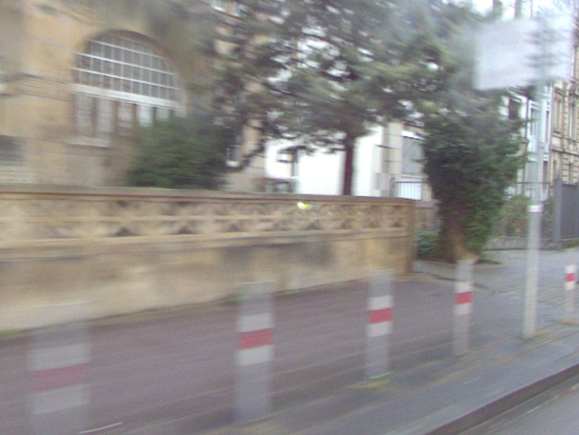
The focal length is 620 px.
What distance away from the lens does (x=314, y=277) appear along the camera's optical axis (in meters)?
9.71

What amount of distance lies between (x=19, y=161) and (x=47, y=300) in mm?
4703

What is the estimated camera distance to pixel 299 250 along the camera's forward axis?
30.6 ft

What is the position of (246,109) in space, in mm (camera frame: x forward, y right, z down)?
(10740, -767, -1799)

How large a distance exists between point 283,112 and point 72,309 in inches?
215

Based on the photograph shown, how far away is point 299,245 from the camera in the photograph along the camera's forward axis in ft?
30.6

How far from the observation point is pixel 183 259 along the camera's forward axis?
7.34m

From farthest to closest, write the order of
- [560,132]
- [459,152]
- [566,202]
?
[560,132], [566,202], [459,152]

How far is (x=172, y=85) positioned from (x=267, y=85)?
272 centimetres

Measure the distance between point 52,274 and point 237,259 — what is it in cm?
285

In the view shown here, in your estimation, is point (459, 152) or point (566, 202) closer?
point (459, 152)

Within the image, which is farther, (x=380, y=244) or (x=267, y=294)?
(x=380, y=244)

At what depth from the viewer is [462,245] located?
47.7 ft

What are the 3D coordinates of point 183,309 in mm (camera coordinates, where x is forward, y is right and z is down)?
(7044, -1228, 1025)

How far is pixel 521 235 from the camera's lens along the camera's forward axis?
21687 mm

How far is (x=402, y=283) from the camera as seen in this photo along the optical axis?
419 inches

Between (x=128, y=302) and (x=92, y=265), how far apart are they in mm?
656

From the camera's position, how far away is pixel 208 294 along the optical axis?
773 centimetres

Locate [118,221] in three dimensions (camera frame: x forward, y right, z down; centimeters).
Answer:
(659, -187, 4)

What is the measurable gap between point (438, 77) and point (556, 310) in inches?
148

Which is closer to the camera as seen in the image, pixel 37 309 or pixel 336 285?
pixel 37 309

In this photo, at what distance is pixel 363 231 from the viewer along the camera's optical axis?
35.5ft

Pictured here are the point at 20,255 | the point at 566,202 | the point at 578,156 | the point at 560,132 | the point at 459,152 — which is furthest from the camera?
the point at 578,156
